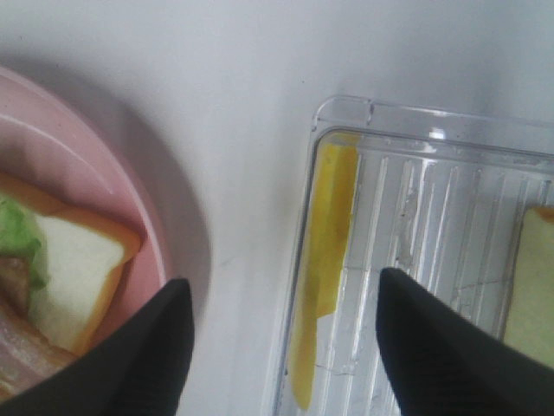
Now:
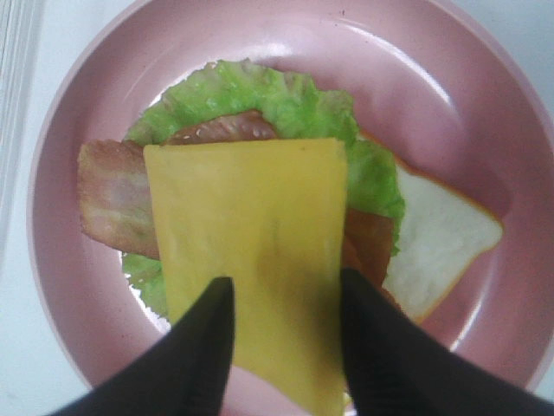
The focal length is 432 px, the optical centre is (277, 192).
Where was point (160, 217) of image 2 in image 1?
out of view
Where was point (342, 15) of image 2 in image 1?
out of view
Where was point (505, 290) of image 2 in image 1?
[155, 295]
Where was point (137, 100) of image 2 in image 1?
out of view
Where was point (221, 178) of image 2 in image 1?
out of view
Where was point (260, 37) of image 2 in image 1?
out of view
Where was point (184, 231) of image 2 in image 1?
out of view
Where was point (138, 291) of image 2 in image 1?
out of view
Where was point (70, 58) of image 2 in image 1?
out of view
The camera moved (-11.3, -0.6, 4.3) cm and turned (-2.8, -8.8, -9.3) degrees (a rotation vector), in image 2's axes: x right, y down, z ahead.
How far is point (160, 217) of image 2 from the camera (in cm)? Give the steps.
Match in image 1: out of view, so can't triangulate
Depth by eye ≈ 15.2 cm
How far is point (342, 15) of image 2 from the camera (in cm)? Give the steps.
Match in image 1: out of view, so can't triangulate
Depth by eye ≈ 15.5 cm
